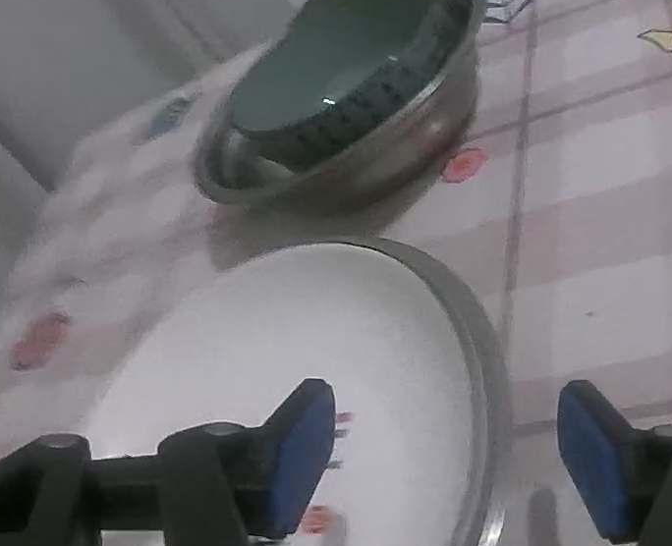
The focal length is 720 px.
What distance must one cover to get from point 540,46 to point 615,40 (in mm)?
43

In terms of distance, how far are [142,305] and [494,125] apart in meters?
0.222

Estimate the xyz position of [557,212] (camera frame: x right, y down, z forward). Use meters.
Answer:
(0.083, -0.022, 0.267)

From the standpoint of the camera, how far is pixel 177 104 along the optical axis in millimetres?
606

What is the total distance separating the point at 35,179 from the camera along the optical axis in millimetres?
1474

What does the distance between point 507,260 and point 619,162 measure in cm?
5.8

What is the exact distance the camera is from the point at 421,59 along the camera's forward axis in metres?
0.296

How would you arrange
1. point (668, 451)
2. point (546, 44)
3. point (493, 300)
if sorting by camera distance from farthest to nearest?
point (546, 44)
point (493, 300)
point (668, 451)

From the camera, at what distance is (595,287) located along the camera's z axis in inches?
9.25

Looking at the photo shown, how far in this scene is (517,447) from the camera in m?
0.213

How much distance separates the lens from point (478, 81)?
0.339 metres

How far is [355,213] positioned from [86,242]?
27.6 centimetres

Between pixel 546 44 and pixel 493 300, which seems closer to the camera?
pixel 493 300

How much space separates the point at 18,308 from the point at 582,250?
0.450 meters

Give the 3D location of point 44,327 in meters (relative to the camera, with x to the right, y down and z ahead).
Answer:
(-0.205, 0.040, 0.487)

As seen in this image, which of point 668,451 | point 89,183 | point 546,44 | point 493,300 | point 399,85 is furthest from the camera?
point 89,183

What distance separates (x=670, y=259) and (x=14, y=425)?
387mm

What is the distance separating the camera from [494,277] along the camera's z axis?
267 millimetres

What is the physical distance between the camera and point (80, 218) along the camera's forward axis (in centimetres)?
57.7

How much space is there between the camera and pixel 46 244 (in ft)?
1.941

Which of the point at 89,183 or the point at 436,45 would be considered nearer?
the point at 436,45

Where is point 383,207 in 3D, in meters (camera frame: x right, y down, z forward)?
(0.022, -0.030, 0.334)
